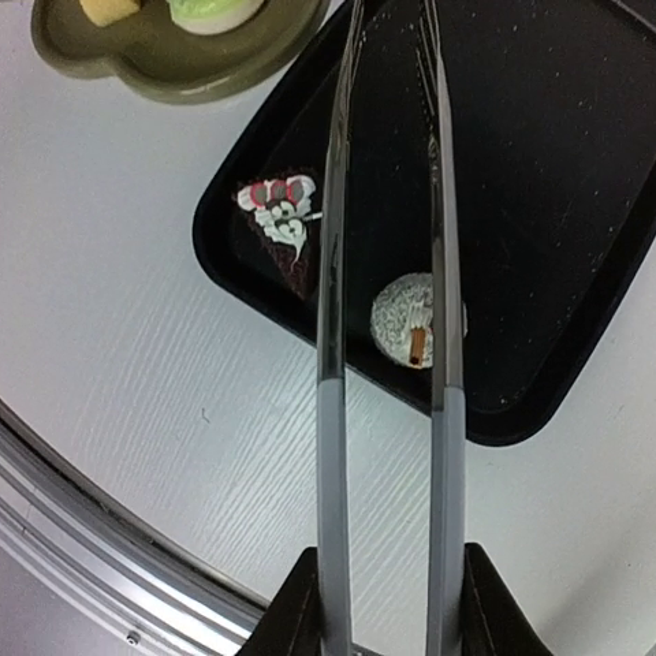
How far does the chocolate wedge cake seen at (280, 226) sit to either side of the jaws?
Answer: 0.057 meters left
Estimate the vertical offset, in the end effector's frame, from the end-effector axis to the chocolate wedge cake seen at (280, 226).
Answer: 0.031 meters up
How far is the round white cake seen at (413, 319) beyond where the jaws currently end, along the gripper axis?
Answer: ~0.166 meters
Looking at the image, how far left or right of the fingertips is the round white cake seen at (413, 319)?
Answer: 0.012 meters right
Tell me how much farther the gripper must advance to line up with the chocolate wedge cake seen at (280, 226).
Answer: ~0.176 meters
